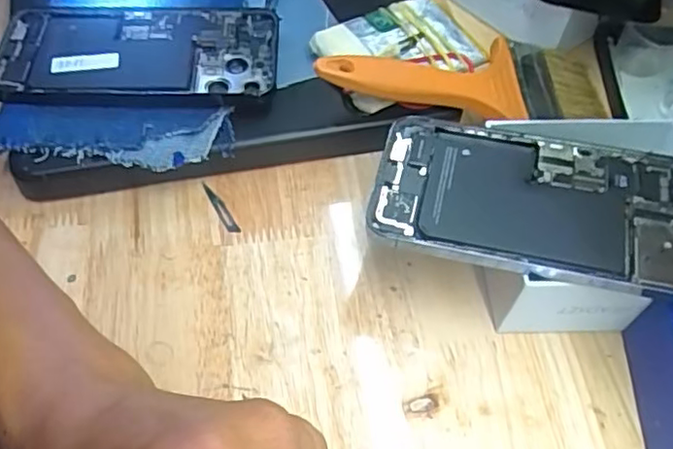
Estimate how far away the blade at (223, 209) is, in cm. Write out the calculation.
Opposite edges: (204, 183), (236, 234)
True span: about 3.3 cm
Span in pixels = sqrt((236 - 204)^2 + (234 - 183)^2) = 60 px
Focal length: about 600 px
Distance from the camera = focal length * true span / span in pixels = 600 * 3.3 / 60 = 33.0 cm
